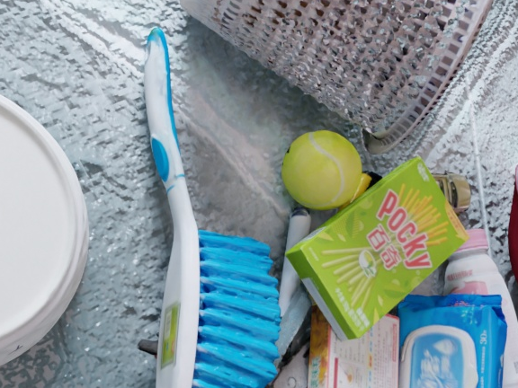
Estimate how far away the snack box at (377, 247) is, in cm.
67.0
